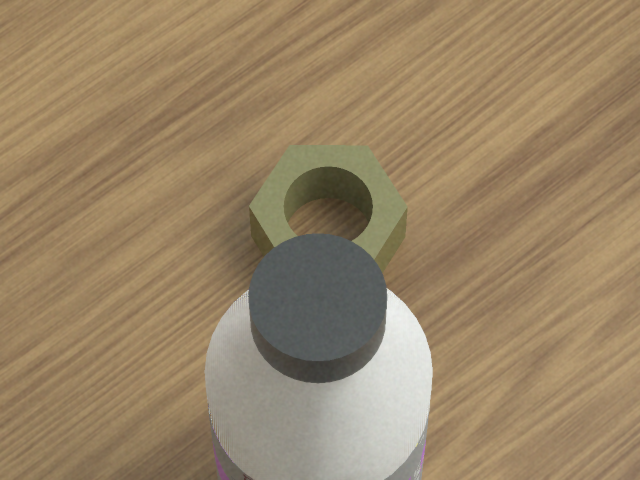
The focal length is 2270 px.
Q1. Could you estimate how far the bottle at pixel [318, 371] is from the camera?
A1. 48.7 cm

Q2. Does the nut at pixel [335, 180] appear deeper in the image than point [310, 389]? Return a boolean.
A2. True

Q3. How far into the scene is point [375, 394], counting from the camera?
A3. 50.6 cm

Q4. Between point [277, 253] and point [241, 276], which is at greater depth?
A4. Point [241, 276]

